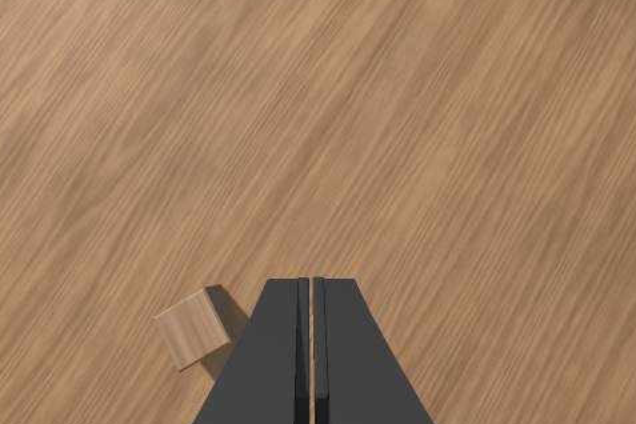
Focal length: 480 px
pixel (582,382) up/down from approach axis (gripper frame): Down: 4.0 inches.
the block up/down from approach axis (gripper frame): Down: 3.2 inches.
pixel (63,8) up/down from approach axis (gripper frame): Up: 0.8 inches.
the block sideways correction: Left: 1.8 inches.
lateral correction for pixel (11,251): Left: 6.0 inches.
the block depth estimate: 7.9 inches.
